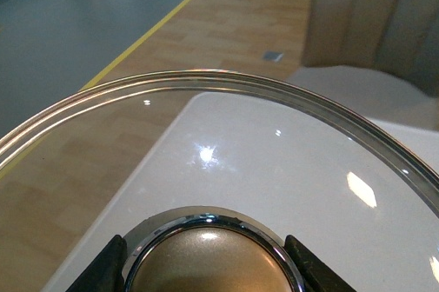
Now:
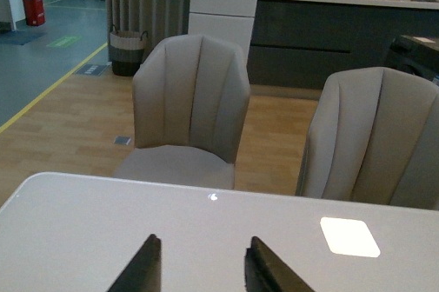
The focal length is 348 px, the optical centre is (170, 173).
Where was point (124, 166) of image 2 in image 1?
hidden
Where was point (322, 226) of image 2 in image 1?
out of view
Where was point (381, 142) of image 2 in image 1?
out of view
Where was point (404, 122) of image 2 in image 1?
out of view
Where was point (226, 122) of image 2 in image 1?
out of view
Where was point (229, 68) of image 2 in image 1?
out of view
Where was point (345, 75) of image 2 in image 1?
out of view
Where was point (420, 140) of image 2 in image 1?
out of view
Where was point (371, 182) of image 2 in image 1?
out of view
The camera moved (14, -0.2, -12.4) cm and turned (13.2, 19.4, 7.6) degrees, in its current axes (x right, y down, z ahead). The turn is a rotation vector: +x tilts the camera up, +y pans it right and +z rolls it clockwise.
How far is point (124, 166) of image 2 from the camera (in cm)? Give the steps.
Same point in image 1: hidden, so can't triangulate
Estimated depth ≈ 141.8 cm
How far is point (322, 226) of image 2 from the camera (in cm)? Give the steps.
Same point in image 1: out of view, so can't triangulate
Estimated depth ≈ 68.1 cm
